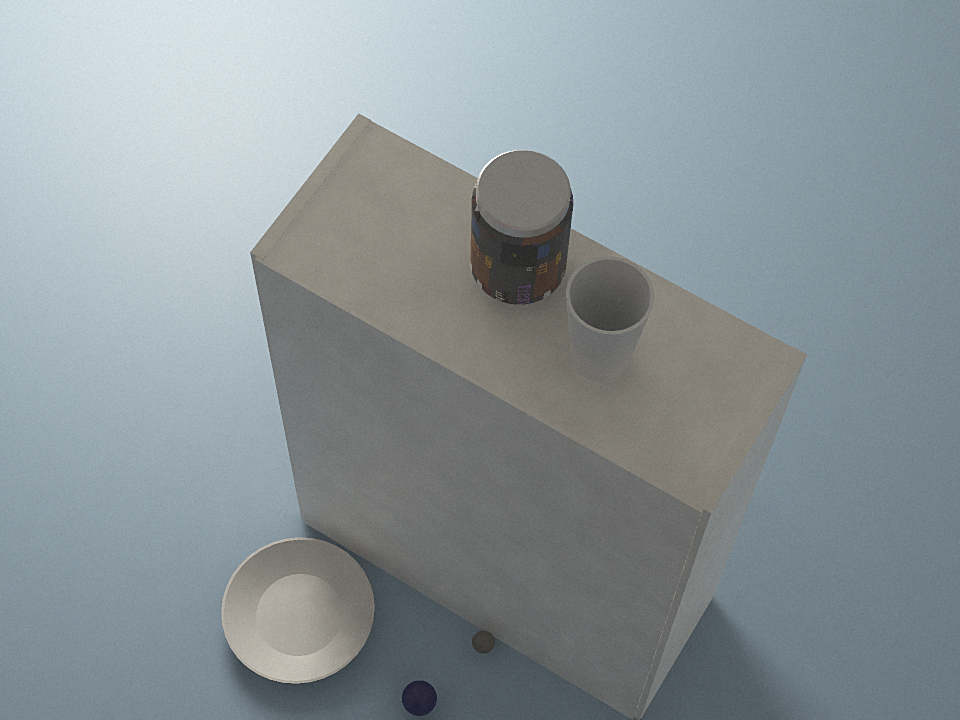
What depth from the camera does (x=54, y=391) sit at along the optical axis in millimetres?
2282

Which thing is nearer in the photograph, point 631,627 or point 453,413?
point 453,413

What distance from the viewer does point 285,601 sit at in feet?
7.10

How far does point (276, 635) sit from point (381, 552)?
0.16 m

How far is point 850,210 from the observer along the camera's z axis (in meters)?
2.42

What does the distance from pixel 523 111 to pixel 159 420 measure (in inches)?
25.15

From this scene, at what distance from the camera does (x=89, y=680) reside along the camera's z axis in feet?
6.96

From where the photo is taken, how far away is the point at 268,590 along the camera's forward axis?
85.39 inches

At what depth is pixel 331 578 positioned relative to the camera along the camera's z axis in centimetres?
217.3

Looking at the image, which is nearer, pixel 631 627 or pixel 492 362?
pixel 492 362

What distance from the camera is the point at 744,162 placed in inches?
96.25

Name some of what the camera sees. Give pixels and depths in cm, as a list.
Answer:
- ball (483,642): 212.3 cm

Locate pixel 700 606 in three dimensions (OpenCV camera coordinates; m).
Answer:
(0.243, 0.272, 2.052)

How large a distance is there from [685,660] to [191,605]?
57.6 cm

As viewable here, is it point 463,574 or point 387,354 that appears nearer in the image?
point 387,354

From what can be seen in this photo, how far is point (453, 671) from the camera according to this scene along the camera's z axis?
2133 mm

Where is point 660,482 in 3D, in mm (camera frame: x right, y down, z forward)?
(151, 102, 1551)

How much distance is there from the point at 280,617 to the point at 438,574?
208 millimetres
